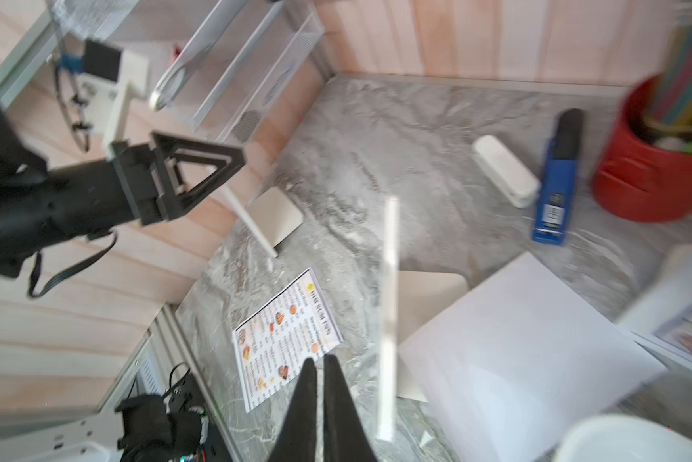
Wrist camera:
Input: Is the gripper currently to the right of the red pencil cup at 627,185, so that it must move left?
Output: No
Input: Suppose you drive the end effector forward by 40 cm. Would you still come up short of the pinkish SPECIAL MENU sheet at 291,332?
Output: No
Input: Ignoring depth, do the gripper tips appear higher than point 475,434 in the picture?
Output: Yes
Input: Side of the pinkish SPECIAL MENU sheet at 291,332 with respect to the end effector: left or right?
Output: Left
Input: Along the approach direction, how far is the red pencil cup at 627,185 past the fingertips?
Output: 0.200 m
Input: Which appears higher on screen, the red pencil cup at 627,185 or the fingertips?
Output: The red pencil cup at 627,185
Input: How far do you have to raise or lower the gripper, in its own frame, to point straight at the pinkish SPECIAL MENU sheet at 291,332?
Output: 0.287 m down
